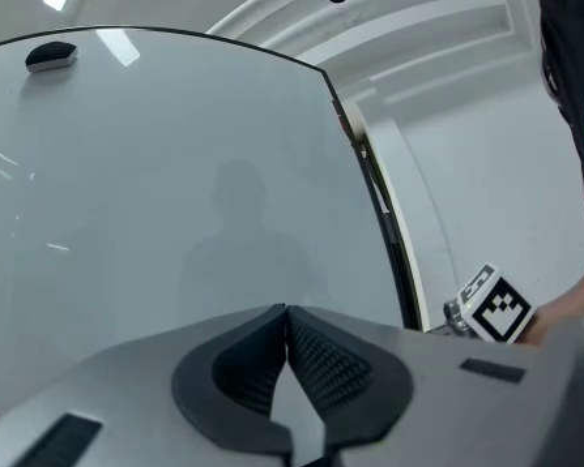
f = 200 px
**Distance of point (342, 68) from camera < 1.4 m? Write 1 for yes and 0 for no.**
1

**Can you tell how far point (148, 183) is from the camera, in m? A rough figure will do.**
0.22 m

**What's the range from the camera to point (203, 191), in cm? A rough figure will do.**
25 cm

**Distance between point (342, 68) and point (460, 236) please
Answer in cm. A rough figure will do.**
91 cm

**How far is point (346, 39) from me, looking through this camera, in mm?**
617 mm

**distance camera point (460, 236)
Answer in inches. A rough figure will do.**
22 in

